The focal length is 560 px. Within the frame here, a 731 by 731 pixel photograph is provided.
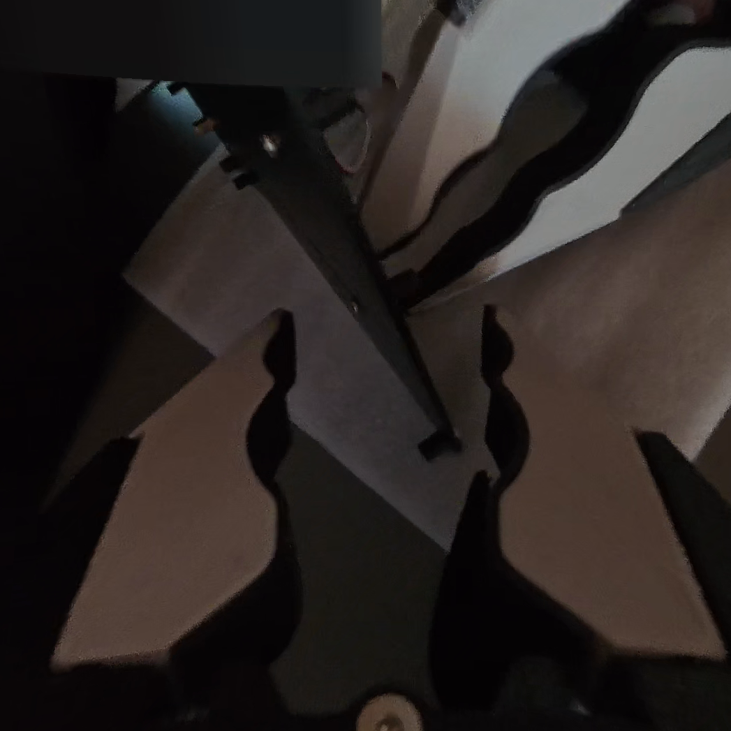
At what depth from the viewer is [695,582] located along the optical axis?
6.6 cm

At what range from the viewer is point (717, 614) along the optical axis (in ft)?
0.206

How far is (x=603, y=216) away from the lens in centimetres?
14.7

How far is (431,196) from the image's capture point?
0.440ft

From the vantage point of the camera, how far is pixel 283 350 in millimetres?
122

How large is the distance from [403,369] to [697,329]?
7.9 cm

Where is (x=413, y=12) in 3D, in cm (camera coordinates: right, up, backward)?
(2.5, 17.0, -27.0)

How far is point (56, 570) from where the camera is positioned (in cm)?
7.2

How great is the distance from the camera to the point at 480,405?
6.51 inches

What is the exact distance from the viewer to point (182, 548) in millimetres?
75

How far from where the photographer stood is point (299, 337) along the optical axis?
0.718 feet

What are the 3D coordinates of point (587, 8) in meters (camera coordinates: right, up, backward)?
(0.046, 0.073, -0.113)

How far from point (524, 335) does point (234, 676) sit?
8.6 centimetres

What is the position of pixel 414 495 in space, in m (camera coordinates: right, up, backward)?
(0.015, -0.038, -0.165)

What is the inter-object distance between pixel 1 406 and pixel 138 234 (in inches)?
4.55
